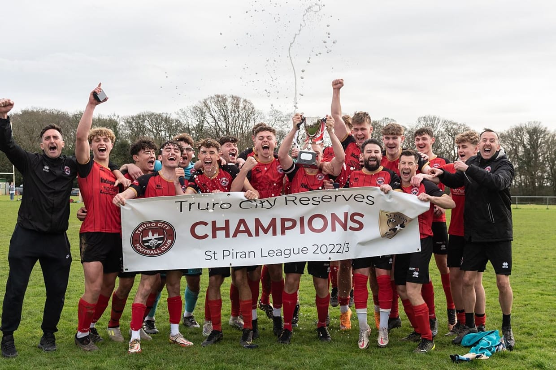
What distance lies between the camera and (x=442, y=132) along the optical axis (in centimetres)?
5859

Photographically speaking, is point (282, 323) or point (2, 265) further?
point (2, 265)

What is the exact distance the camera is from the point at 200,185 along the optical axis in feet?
21.7

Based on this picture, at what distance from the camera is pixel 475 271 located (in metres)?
6.25

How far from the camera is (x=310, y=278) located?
11.5 meters

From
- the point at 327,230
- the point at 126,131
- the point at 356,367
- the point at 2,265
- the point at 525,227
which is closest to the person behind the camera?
the point at 356,367

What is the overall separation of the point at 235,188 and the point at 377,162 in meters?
1.93

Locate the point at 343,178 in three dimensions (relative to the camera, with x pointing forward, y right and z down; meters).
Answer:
(7.15, 0.98, -0.10)

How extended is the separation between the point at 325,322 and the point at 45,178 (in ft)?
13.6

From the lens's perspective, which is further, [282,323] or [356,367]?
[282,323]

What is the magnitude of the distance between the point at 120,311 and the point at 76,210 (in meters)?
28.5

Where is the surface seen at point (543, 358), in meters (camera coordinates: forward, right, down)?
(5.50, 3.07, 2.00)

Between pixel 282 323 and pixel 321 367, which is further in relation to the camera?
pixel 282 323

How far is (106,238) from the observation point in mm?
6172

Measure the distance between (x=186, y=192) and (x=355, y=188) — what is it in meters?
2.29

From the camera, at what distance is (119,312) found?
6.68 m

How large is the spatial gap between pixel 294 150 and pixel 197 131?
27265 mm

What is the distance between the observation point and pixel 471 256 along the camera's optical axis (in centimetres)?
625

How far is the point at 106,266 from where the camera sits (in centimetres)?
634

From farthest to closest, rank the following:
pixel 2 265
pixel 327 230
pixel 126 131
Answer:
1. pixel 126 131
2. pixel 2 265
3. pixel 327 230

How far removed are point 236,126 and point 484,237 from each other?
72.7ft

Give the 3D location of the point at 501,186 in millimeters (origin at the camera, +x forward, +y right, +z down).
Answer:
(5934, 2783, 14)

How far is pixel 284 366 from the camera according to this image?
17.8 ft
